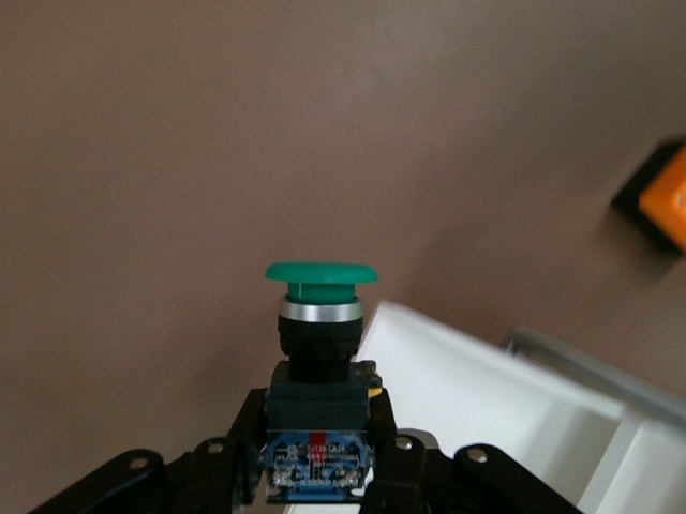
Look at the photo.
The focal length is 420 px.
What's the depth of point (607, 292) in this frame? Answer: 37.1 cm
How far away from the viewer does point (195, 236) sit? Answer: 33.3 cm
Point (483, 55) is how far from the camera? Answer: 33.5 cm
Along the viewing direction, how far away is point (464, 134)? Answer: 34.2 cm
